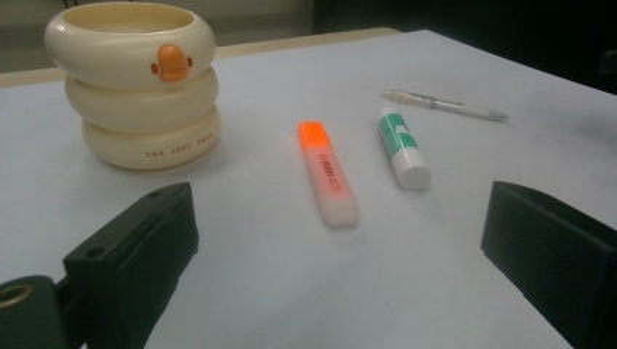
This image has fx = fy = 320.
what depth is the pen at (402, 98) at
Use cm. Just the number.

37.5

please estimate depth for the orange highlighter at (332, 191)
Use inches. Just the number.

8.9

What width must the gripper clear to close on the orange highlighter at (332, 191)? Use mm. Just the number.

24

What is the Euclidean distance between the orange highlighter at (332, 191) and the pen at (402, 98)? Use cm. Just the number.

20.4

